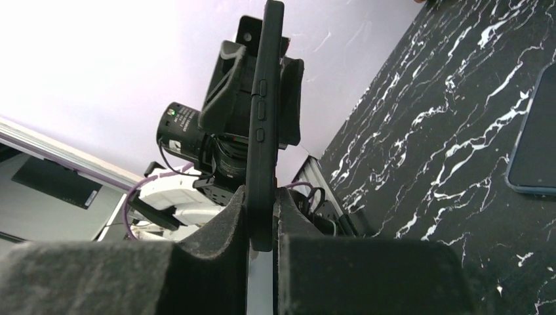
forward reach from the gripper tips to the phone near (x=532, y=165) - 8 centimetres
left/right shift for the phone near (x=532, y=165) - right by 25 centimetres
